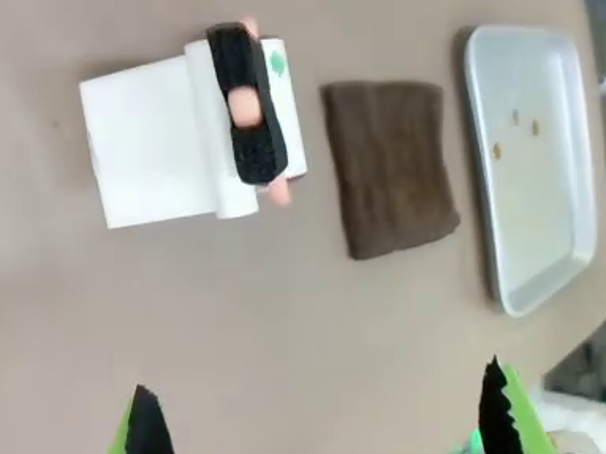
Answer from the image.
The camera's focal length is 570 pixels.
Input: How far back from the lens is the spot at pixel <522, 263>?
Output: 737 millimeters
Input: I'm trying to tell which is farther from the camera, the spot at pixel <132, 431> or the table at <22, 361>.
Output: The table at <22, 361>
Input: Could you check if the spot at pixel <73, 427> is closer to the camera than 200 millimeters?
Output: Nope
Input: Which of the spot at pixel <334, 75> and the spot at pixel <209, 277> is at the greater distance from the camera?
Output: The spot at pixel <334, 75>
Input: What's the distance from my viewpoint to the spot at pixel <317, 26>?
Output: 500 millimeters
Input: the depth at the spot at pixel <413, 0>?
Output: 586 millimeters
Input: Kindly provide the distance between the table at <22, 361> and the spot at pixel <73, 427>.
Output: 62 millimeters
